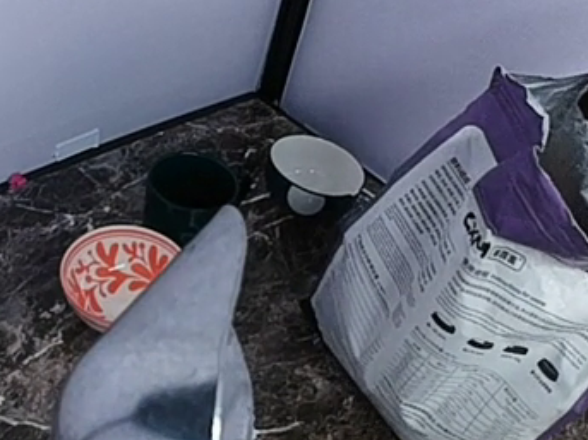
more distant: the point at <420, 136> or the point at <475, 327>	The point at <420, 136>
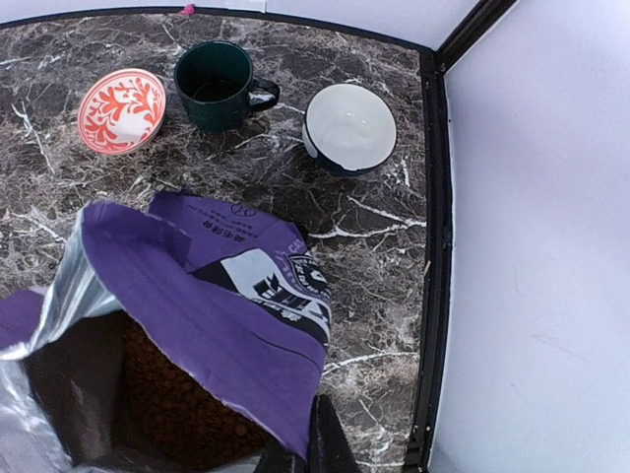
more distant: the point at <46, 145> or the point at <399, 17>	The point at <399, 17>
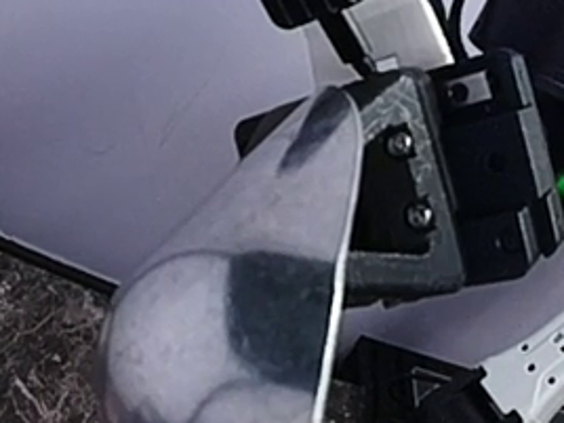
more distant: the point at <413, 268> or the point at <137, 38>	The point at <137, 38>
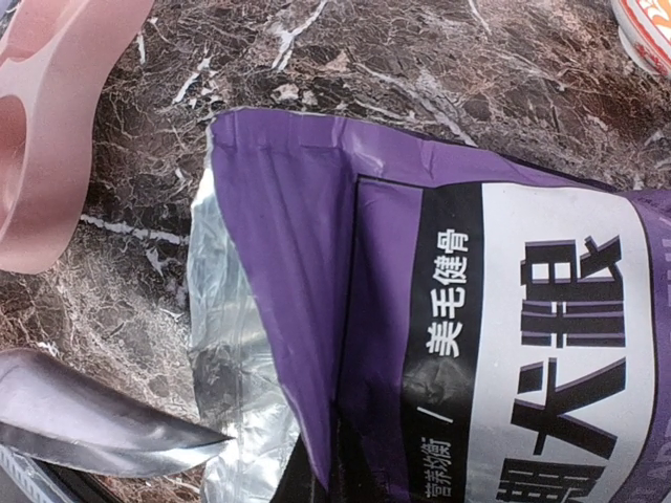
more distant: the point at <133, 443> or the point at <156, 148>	The point at <156, 148>
